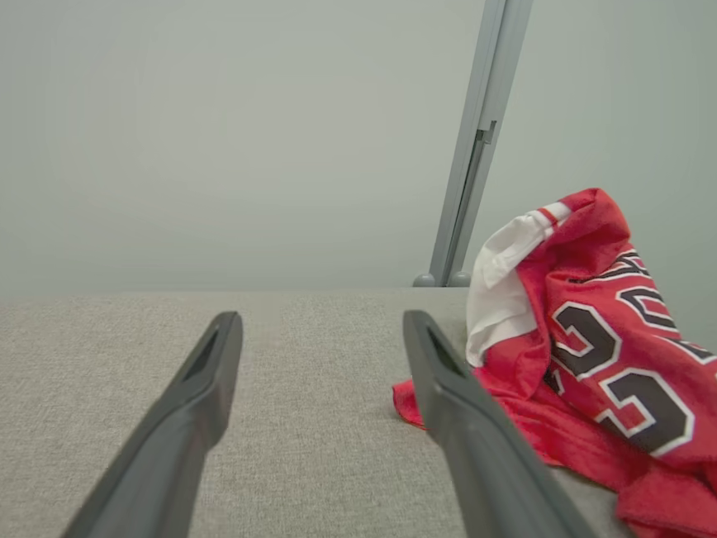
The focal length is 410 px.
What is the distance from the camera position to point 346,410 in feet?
0.815

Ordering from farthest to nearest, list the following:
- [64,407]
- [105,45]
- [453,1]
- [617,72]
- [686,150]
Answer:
[686,150] → [617,72] → [453,1] → [105,45] → [64,407]

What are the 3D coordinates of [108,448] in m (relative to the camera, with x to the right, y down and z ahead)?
(-0.132, 0.095, 0.206)

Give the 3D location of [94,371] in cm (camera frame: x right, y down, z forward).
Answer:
(-17.5, 6.9, 26.0)

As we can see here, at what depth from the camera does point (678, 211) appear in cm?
76.8

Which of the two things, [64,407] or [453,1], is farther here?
[453,1]

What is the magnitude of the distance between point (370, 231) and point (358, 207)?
1.85 inches

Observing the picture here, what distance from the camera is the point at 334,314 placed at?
36.0cm

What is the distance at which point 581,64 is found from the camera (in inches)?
24.14

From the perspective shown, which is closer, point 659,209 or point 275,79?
point 275,79

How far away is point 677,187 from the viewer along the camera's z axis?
0.742m

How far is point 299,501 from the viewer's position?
0.192 m

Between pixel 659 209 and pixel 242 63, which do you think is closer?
pixel 242 63

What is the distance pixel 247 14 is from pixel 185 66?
4.01 inches

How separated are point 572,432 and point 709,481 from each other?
58 mm

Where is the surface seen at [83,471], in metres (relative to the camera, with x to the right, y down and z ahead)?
(-0.137, 0.102, 0.193)

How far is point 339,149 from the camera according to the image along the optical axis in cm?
59.5

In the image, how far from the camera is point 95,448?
206mm

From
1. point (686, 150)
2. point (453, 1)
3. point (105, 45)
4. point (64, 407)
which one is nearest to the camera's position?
point (64, 407)

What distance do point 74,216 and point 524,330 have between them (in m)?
0.598

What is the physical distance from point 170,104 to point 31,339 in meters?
0.355

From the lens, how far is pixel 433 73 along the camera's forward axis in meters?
0.575

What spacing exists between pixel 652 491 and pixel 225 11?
0.594m
